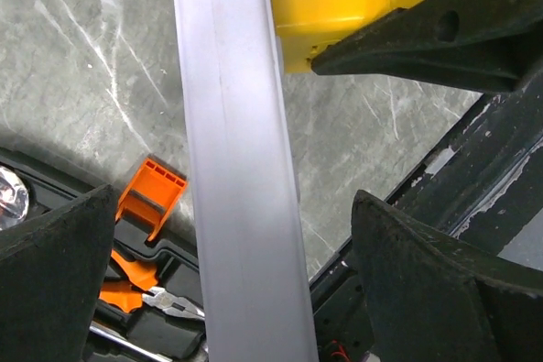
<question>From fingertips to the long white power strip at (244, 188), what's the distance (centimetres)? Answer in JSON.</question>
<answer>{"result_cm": 3.9}</answer>
